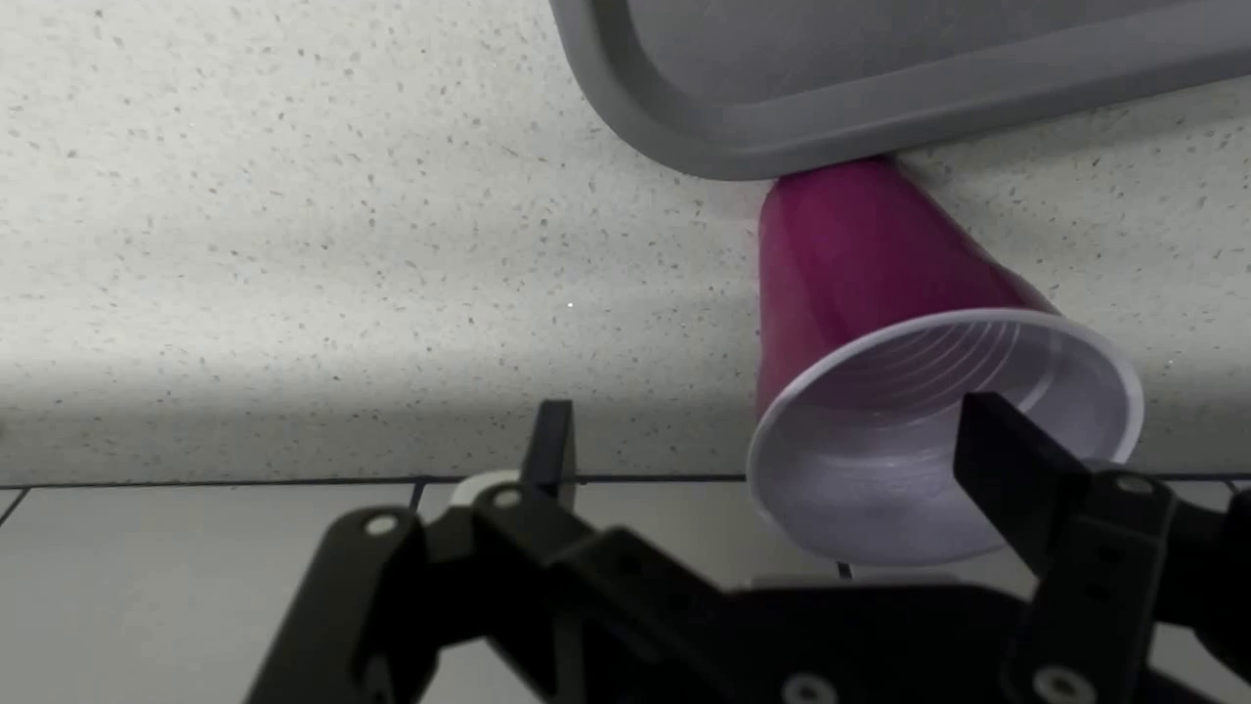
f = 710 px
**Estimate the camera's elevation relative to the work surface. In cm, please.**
~23.6 centimeters

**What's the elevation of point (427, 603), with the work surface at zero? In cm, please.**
~17.7 centimeters

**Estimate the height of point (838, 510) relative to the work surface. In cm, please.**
~10.8 centimeters

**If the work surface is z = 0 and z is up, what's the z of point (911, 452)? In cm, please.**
~9.2 centimeters

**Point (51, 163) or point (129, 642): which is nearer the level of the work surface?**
Point (51, 163)

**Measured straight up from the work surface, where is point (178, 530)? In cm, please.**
~2.6 centimeters

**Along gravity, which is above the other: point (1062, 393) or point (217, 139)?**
Point (1062, 393)

